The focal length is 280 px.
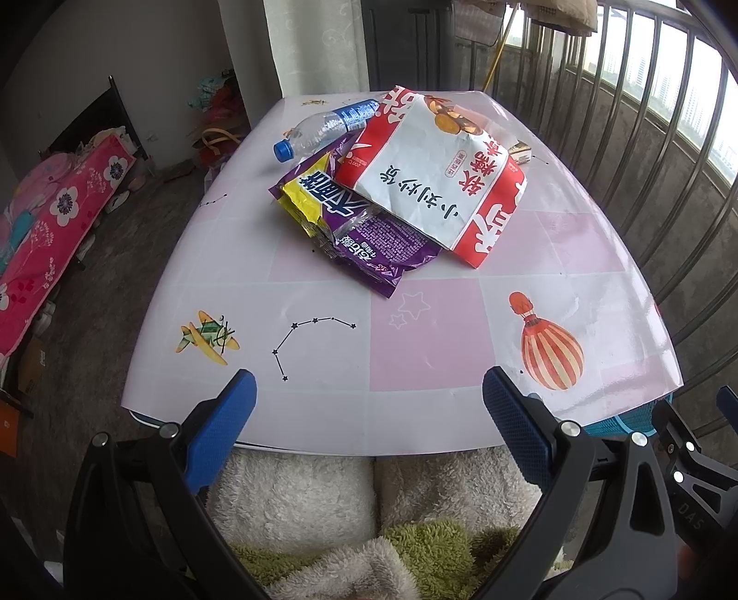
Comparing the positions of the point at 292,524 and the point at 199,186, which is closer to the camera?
the point at 292,524

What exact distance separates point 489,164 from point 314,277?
7.85 inches

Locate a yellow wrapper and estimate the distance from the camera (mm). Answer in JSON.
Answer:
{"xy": [307, 196], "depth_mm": 265}

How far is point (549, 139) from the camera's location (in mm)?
1119

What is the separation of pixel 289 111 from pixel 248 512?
27.70 inches

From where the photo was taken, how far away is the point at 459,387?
18.5 cm

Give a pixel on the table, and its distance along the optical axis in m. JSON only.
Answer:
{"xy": [429, 360], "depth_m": 0.199}

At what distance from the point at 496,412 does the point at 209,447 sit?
102 millimetres

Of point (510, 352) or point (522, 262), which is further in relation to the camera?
point (522, 262)

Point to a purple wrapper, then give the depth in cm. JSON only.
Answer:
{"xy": [388, 245], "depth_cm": 25.3}

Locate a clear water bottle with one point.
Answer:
(323,127)

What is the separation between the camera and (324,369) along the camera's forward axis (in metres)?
0.20

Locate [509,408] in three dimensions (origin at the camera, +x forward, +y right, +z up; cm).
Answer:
(8.4, 4.8, -4.0)

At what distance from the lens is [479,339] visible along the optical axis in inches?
8.08

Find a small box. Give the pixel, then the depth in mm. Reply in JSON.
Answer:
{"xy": [520, 151], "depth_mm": 325}

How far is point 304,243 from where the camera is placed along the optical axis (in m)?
0.28

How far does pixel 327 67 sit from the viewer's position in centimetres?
70.4

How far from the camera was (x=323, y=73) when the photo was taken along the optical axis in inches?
28.33

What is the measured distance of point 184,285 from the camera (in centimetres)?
25.5

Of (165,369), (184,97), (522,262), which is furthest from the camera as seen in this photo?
(184,97)

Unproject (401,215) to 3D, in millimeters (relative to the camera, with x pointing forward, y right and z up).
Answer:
(249, 27, 70)

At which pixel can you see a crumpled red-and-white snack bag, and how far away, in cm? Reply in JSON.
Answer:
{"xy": [429, 176], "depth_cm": 24.8}

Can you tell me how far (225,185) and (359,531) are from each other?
447 mm
